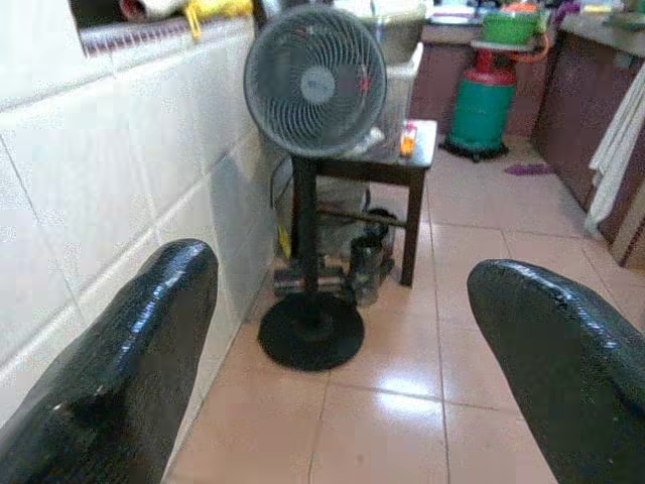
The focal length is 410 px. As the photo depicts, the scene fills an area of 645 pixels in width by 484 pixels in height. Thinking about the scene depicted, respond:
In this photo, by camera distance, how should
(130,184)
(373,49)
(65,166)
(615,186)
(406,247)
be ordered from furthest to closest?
(615,186), (406,247), (373,49), (130,184), (65,166)

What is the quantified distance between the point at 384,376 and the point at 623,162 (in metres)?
1.052

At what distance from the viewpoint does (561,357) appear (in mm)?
71

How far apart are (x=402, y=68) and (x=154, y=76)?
0.547 meters

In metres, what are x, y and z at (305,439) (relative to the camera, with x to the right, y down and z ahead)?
(-0.045, 0.423, 0.879)

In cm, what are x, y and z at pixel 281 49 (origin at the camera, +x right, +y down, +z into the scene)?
(-7.3, -31.3, 66.9)

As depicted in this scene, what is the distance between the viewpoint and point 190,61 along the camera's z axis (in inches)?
27.74

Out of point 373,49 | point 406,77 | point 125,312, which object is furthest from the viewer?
point 406,77

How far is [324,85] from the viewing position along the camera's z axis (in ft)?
2.246

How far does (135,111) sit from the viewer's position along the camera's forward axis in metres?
0.576

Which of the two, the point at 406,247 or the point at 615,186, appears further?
the point at 615,186

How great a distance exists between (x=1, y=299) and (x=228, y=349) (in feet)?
2.147

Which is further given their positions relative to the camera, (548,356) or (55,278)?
(55,278)

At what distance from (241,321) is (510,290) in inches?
41.69

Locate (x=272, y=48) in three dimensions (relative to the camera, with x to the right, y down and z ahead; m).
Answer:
(-0.088, -0.314, 0.667)

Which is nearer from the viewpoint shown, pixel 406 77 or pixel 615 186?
pixel 406 77

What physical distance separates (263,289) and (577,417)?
117.9 cm

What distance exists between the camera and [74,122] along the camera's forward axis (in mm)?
474

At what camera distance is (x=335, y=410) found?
0.929m

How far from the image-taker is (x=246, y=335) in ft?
3.605

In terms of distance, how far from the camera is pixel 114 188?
0.550 metres

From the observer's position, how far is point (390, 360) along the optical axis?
3.417ft
